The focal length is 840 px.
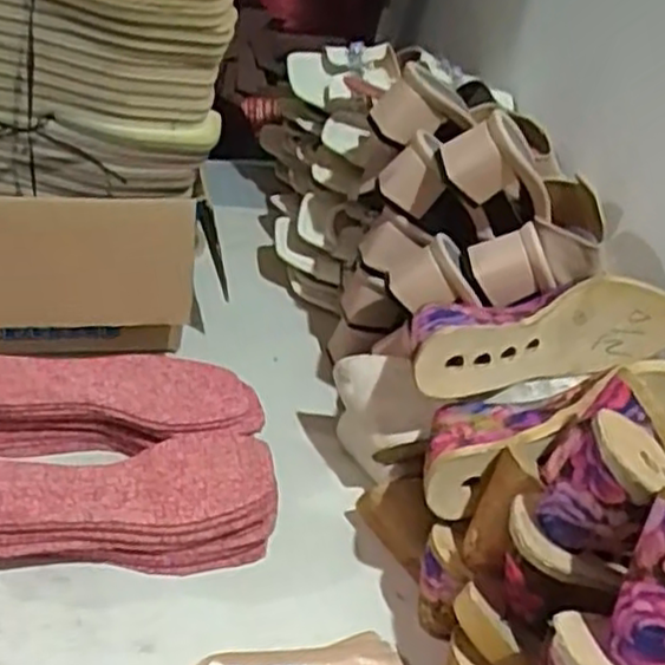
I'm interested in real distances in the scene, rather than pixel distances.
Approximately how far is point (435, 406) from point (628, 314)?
6.78 inches

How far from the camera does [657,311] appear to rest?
2.281ft

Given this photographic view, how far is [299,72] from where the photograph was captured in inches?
39.06

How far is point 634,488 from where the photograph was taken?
1.537 ft

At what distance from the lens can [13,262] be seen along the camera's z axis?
0.688 meters

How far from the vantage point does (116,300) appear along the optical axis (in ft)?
2.399

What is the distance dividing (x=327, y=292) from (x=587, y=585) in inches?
19.38

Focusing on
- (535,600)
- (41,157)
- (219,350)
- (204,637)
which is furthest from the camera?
(219,350)

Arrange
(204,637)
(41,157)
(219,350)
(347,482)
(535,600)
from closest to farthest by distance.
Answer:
(535,600), (204,637), (41,157), (347,482), (219,350)

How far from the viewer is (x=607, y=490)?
1.577ft

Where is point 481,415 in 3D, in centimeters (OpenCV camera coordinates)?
(11.4, 6.5, 66.1)

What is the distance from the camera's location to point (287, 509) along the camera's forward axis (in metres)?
0.739

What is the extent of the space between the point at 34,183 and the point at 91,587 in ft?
1.102

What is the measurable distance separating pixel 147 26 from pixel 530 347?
1.266ft

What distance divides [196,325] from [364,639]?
37.8 cm

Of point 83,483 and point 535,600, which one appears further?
point 83,483

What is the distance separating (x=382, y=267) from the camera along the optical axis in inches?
31.29

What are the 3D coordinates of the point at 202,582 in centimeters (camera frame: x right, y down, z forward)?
(-10.3, 20.0, 65.2)

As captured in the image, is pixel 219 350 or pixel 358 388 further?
pixel 219 350

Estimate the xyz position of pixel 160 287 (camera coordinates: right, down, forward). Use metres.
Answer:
(-0.154, -0.040, 0.735)

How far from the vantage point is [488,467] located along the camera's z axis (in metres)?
0.607

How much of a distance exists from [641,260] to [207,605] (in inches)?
19.09

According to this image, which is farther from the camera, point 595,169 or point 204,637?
point 595,169
